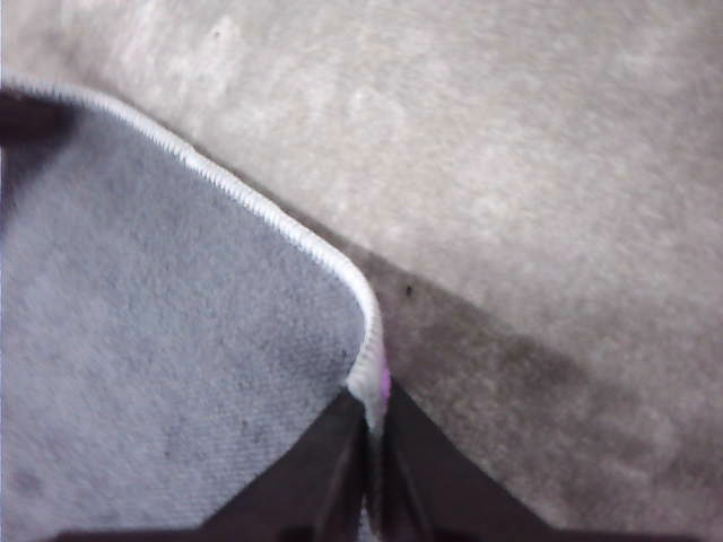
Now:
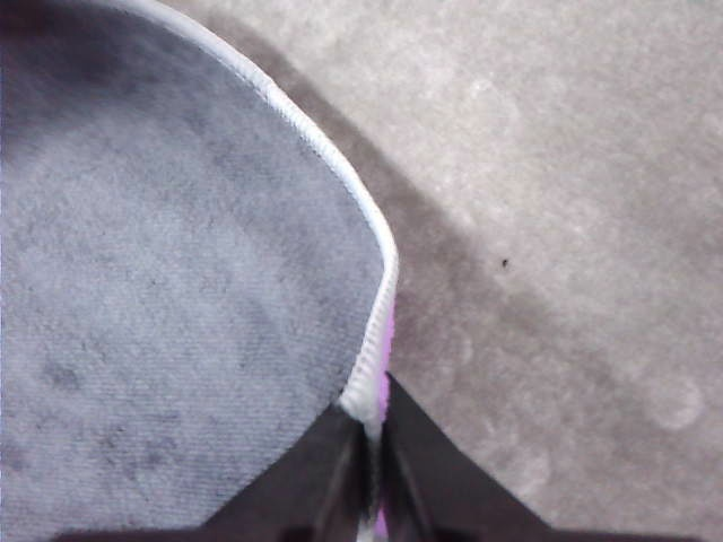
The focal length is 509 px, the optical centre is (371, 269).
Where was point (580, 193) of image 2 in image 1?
[482, 189]
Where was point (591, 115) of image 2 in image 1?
[481, 94]
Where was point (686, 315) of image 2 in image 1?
[633, 317]
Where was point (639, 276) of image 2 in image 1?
[566, 276]
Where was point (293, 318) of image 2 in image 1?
[212, 393]
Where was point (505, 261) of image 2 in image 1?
[412, 287]
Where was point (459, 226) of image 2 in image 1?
[360, 256]
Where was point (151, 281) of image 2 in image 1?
[92, 373]
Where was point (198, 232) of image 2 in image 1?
[125, 314]
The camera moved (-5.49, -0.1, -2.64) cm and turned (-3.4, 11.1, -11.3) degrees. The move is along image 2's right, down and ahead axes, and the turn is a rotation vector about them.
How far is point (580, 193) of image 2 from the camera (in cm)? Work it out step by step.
Match in image 1: (482, 189)
Lens distortion: small
Corrected for the turn = (482, 189) rotated by (3.4, -11.1, 11.3) degrees = (399, 174)
Parallax in x = 399 - 580 = -181 px
Pixels from centre = 399 - 371 = 28 px
Depth = (focal length * move right - pixels from centre * move ahead) / parallax = (509 * (-5.49) - 28 * (-2.64)) / (-181) = (-2794.41 - (-73.92)) / (-181) = -2720.49 / (-181) = 15.0 cm
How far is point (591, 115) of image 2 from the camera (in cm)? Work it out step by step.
Match in image 1: (481, 94)
Lens distortion: small
Corrected for the turn = (481, 94) rotated by (3.4, -11.1, 11.3) degrees = (417, 81)
Parallax in x = 417 - 591 = -174 px
Pixels from centre = 417 - 371 = 46 px
Depth = (focal length * move right - pixels from centre * move ahead) / parallax = (509 * (-5.49) - 46 * (-2.64)) / (-174) = (-2794.41 - (-121.44)) / (-174) = -2672.97 / (-174) = 15.4 cm
